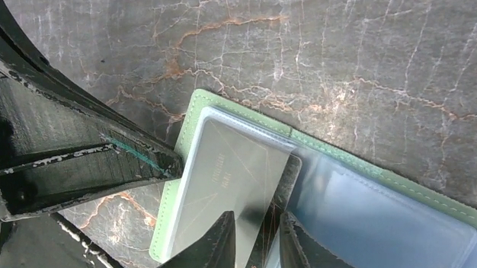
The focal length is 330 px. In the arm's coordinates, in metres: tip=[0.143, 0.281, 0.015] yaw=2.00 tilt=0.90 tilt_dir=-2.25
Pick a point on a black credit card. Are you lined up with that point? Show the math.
Black credit card: at (244, 187)
Where the gripper would land if it went straight down: (261, 216)
Error right in the picture ~ -0.010 m
Error up in the picture ~ 0.012 m
Picture right, in the arm's axes = (cos(yaw), sin(yaw)) = (cos(2.00), sin(2.00)) = (-0.416, 0.909)
Picture up, in the arm's axes = (-sin(yaw), cos(yaw)) = (-0.909, -0.416)
Move = error right * picture right + error up * picture up = -0.010 * (-0.416, 0.909) + 0.012 * (-0.909, -0.416) = (-0.007, -0.014) m
Target = tip + move = (0.143, 0.281) + (-0.007, -0.014) = (0.136, 0.267) m
Distance to move = sqrt((-0.007)**2 + (-0.014)**2) = 0.016 m
Lined up (within 0.02 m)? 0.016 < 0.02, so yes
